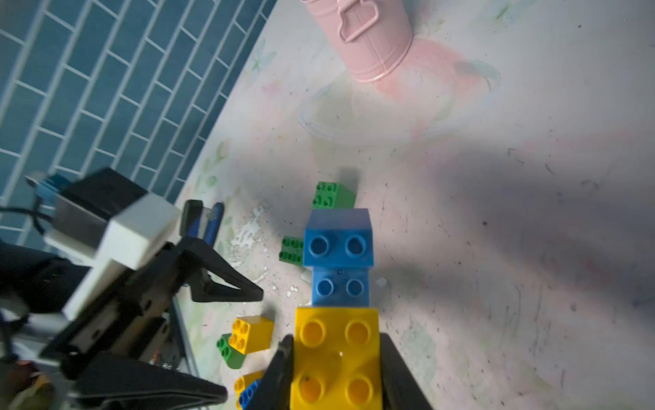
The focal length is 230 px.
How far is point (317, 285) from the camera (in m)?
0.090
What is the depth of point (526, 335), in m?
0.169
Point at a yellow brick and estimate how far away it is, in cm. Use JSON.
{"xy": [337, 380], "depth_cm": 7.7}
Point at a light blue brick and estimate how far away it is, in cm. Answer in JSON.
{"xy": [337, 229], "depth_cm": 8.9}
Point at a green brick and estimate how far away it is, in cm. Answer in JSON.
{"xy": [333, 197], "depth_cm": 25.6}
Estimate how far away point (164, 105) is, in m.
0.584
